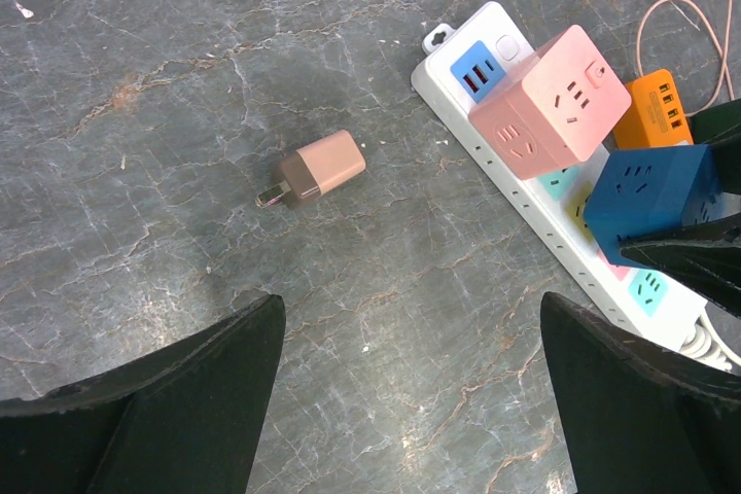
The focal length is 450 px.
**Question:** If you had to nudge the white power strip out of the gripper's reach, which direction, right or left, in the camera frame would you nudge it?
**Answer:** right

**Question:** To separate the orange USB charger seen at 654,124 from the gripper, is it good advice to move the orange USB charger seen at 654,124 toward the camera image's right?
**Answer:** yes

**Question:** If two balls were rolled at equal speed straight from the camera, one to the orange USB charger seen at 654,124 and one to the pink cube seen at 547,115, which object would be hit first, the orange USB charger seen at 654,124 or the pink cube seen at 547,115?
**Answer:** the pink cube

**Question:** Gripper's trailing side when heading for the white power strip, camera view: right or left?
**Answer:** left

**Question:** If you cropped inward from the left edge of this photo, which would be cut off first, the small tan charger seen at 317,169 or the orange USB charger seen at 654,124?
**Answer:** the small tan charger

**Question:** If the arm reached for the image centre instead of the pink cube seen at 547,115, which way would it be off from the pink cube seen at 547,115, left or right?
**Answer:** left

